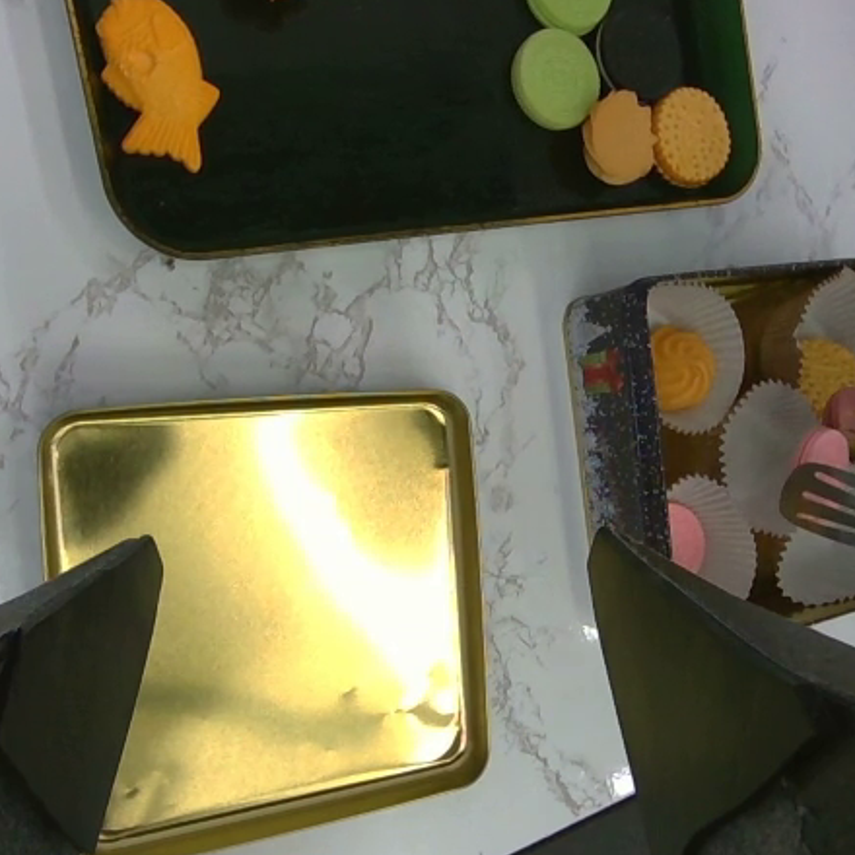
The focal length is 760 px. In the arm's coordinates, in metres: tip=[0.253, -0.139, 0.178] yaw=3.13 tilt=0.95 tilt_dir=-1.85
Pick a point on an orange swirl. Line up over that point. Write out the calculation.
Orange swirl: at (684, 364)
Where the gripper would land: (229, 517)
Gap right in the image ~ 0.214 m
Gap up in the image ~ 0.069 m
Image right, in the arm's axes = (cos(yaw), sin(yaw)) = (cos(3.13), sin(3.13)) = (-1.000, 0.012)
Image up, in the arm's axes = (-sin(yaw), cos(yaw)) = (-0.012, -1.000)
Move = gap right * image right + gap up * image up = 0.214 * (-1.000, 0.012) + 0.069 * (-0.012, -1.000) = (-0.215, -0.066) m
Goal = tip + move = (0.253, -0.139) + (-0.215, -0.066) = (0.038, -0.205) m
Length of the move = sqrt((-0.215)**2 + (-0.066)**2) = 0.225 m
Lined up already (within 0.02 m)? 0.225 >= 0.02, so no
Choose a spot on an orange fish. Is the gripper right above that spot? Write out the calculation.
Orange fish: at (154, 72)
Where the gripper would land: (229, 517)
Gap right in the image ~ -0.031 m
Gap up in the image ~ 0.164 m
Image right, in the arm's axes = (cos(yaw), sin(yaw)) = (cos(3.13), sin(3.13)) = (-1.000, 0.012)
Image up, in the arm's axes = (-sin(yaw), cos(yaw)) = (-0.012, -1.000)
Move = gap right * image right + gap up * image up = -0.031 * (-1.000, 0.012) + 0.164 * (-0.012, -1.000) = (0.029, -0.164) m
Goal = tip + move = (0.253, -0.139) + (0.029, -0.164) = (0.282, -0.303) m
Length of the move = sqrt(0.029**2 + (-0.164)**2) = 0.167 m
Lined up (within 0.02 m)? 0.167 >= 0.02, so no
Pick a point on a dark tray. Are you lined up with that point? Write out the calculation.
Dark tray: at (364, 121)
Where the gripper would land: (229, 517)
Gap right in the image ~ 0.056 m
Gap up in the image ~ 0.167 m
Image right, in the arm's axes = (cos(yaw), sin(yaw)) = (cos(3.13), sin(3.13)) = (-1.000, 0.012)
Image up, in the arm's axes = (-sin(yaw), cos(yaw)) = (-0.012, -1.000)
Move = gap right * image right + gap up * image up = 0.056 * (-1.000, 0.012) + 0.167 * (-0.012, -1.000) = (-0.058, -0.166) m
Goal = tip + move = (0.253, -0.139) + (-0.058, -0.166) = (0.195, -0.305) m
Length of the move = sqrt((-0.058)**2 + (-0.166)**2) = 0.176 m
Lined up (within 0.02 m)? 0.176 >= 0.02, so no
